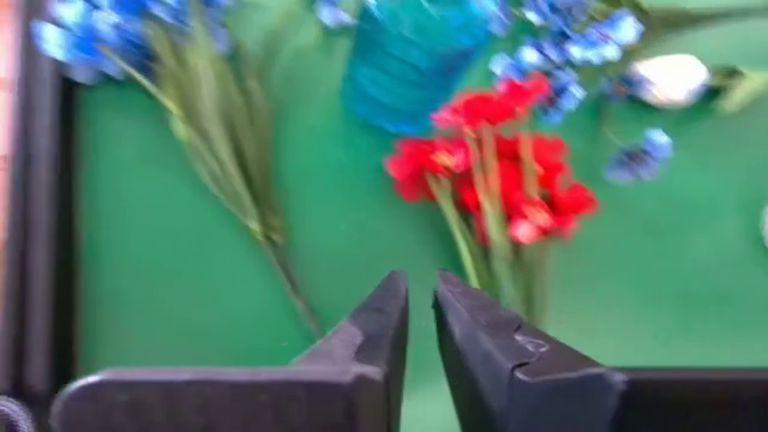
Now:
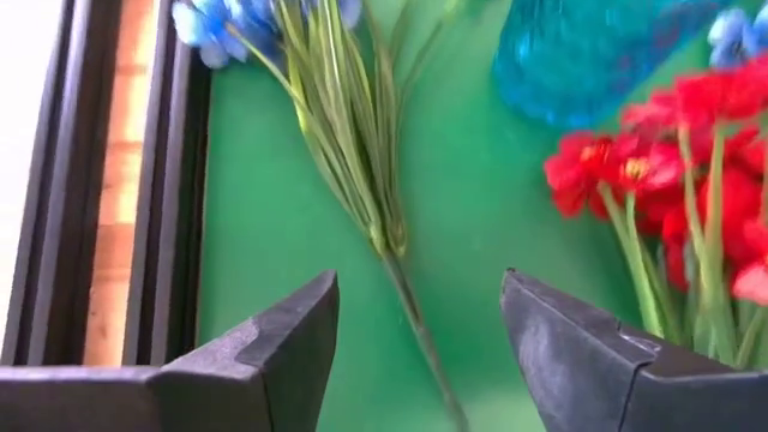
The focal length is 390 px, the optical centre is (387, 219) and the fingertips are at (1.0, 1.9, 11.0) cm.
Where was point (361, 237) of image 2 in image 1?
[242, 228]
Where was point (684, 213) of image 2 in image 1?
[479, 189]
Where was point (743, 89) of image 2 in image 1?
[499, 107]
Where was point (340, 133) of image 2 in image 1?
[218, 142]
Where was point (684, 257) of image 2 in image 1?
[483, 220]
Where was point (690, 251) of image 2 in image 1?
[485, 215]
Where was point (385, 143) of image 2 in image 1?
[260, 150]
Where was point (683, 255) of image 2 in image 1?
[482, 219]
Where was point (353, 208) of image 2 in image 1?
[234, 204]
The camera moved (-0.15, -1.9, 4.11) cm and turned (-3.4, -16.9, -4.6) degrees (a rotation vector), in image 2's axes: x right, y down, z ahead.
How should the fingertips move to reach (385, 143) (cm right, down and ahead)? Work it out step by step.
Match in image 1: (260, 150)
Lens distortion: small
With the camera's turn undone = (260, 150) rotated by (3.4, 16.9, 4.6) degrees = (385, 124)
Shift in y = 124 - 143 = -19 px
Pixels from centre = 124 - 219 = -95 px
Depth = (focal length * move down - pixels from centre * move ahead) / shift = (390 * (-1.9) - (-95) * 4.11) / (-19) = (-741 - (-390.45)) / (-19) = -350.55 / (-19) = 18.4 cm
Right of the camera = (x - centre x) * depth / focal length = (385 - 387) * 18.4 / 390 = -0.1 cm
Down from the camera = (y - centre y) * depth / focal length = (143 - 219) * 18.4 / 390 = -3.6 cm
From the fingertips = (right, down, depth) - fingertips = (-0.1, -3.6, 18.4) - (1.0, 1.9, 11.0) = (-1.1, -5.5, 7.4) cm
If I closed now, would that point be between the fingertips? no
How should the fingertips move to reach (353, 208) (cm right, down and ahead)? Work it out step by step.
Match in image 1: (234, 204)
Lens distortion: small
With the camera's turn undone = (234, 204) rotated by (3.4, 16.9, 4.6) degrees = (358, 175)
Shift in y = 175 - 208 = -33 px
Pixels from centre = 175 - 219 = -44 px
Depth = (focal length * move down - pixels from centre * move ahead) / shift = (390 * (-1.9) - (-44) * 4.11) / (-33) = (-741 - (-180.84)) / (-33) = -560.16 / (-33) = 17.0 cm
Right of the camera = (x - centre x) * depth / focal length = (353 - 387) * 17.0 / 390 = -1.5 cm
Down from the camera = (y - centre y) * depth / focal length = (208 - 219) * 17.0 / 390 = -0.5 cm
From the fingertips = (right, down, depth) - fingertips = (-1.5, -0.5, 17.0) - (1.0, 1.9, 11.0) = (-2.5, -2.4, 6.0) cm
If I closed now, would that point be between the fingertips? no
